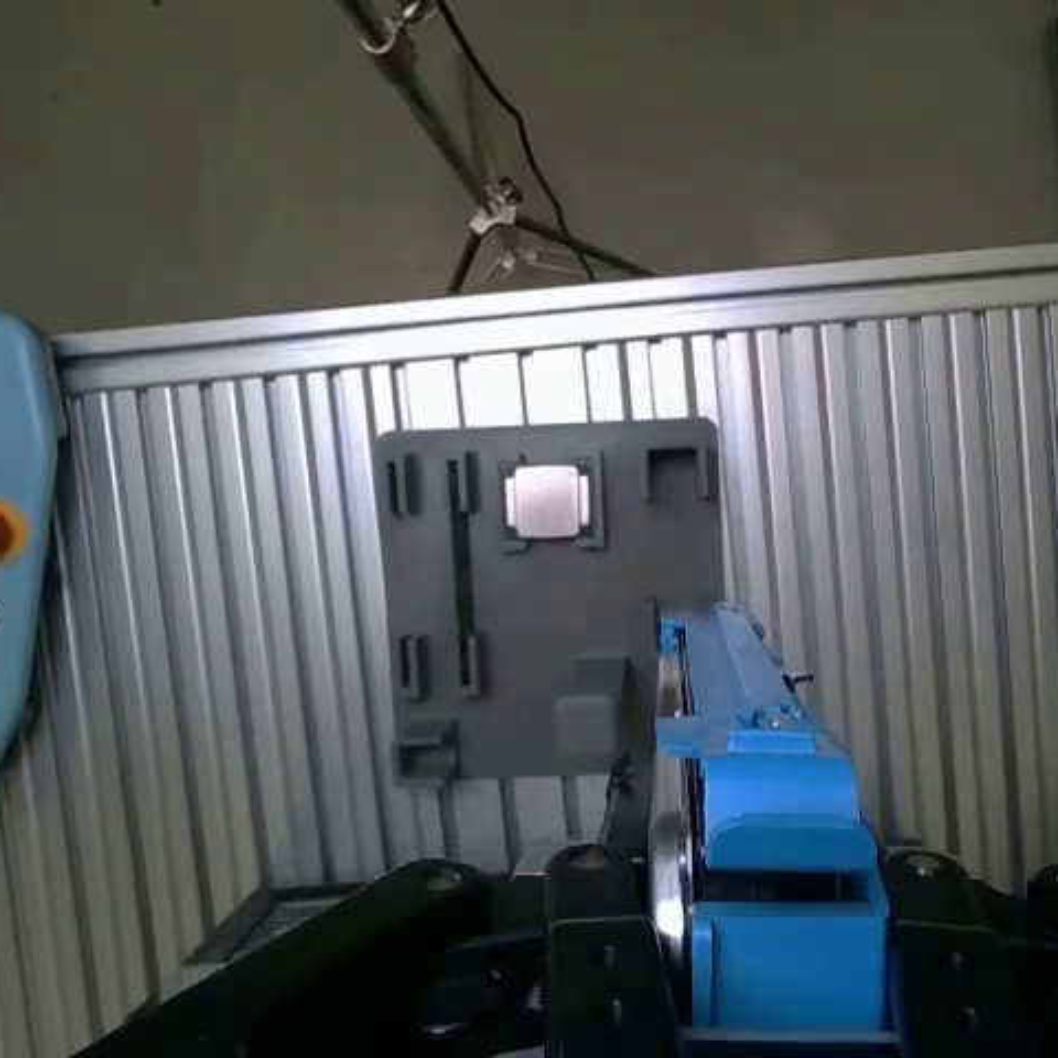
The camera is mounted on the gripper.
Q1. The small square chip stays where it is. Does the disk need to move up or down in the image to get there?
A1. up

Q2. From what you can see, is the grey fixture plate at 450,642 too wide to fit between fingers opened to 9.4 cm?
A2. Yes.

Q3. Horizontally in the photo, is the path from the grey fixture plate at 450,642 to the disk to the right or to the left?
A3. right

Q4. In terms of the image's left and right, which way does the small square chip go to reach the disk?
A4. right

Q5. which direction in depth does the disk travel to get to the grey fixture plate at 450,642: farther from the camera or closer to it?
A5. farther

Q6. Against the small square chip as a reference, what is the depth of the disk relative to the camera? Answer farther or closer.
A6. closer

